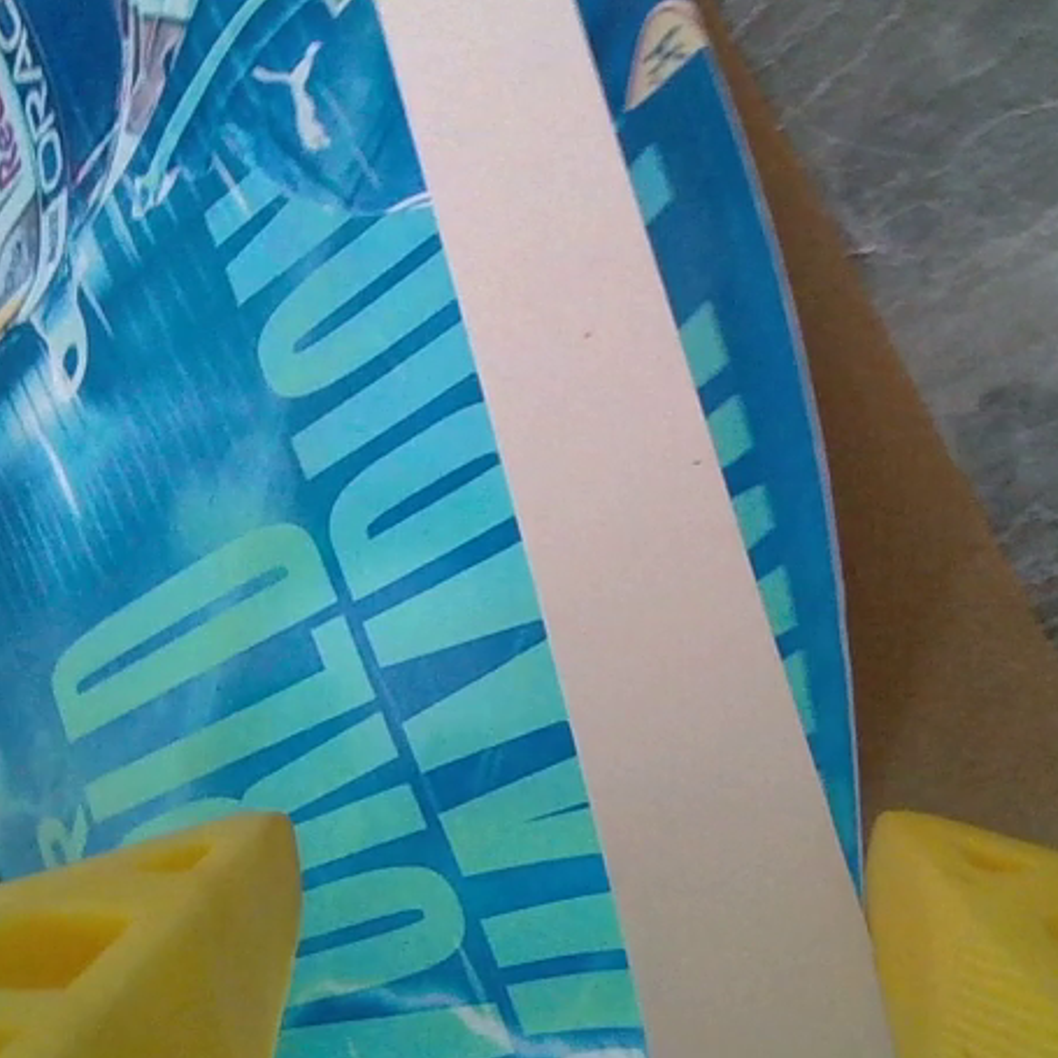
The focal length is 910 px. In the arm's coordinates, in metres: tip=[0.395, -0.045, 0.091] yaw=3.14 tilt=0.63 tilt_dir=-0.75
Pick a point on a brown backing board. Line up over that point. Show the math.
Brown backing board: at (942, 640)
Where the gripper would land: (778, 704)
Error right in the picture ≈ 0.026 m
Error up in the picture ≈ 0.013 m
Picture right, in the arm's axes = (cos(yaw), sin(yaw)) = (cos(3.14), sin(3.14)) = (-1.000, 0.002)
Picture up, in the arm's axes = (-sin(yaw), cos(yaw)) = (-0.002, -1.000)
Move = error right × picture right + error up × picture up = 0.026 × (-1.000, 0.002) + 0.013 × (-0.002, -1.000) = (-0.026, -0.013) m
Goal = tip + move = (0.395, -0.045) + (-0.026, -0.013) = (0.369, -0.058) m
Distance to move = √((-0.026)² + (-0.013)²) = 0.029 m
Lined up already (within 0.02 m)? 0.029 ≥ 0.02, so no
